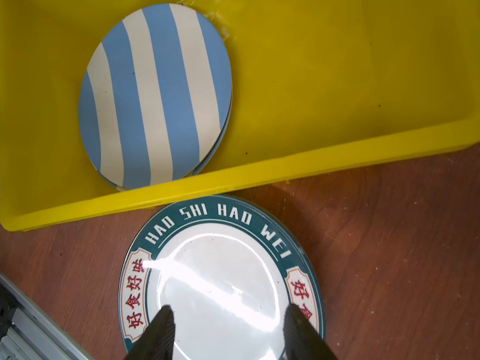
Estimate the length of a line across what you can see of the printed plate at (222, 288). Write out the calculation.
Actual size ≈ 19.9 cm
Opposite edges: (119, 294), (320, 294)
Size in pixels = 320 - 119 = 201 px
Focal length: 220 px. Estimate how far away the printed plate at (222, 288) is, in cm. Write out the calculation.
Depth = focal length × actual size / size in pixels = 220 × 19.9 / 201 = 21.8 cm
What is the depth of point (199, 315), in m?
0.234
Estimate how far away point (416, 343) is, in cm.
19.0
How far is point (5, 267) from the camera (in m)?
0.344
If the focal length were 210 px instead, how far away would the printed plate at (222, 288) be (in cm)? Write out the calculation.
Depth = focal length × actual size / size in pixels = 210 × 19.9 / 201 = 20.8 cm
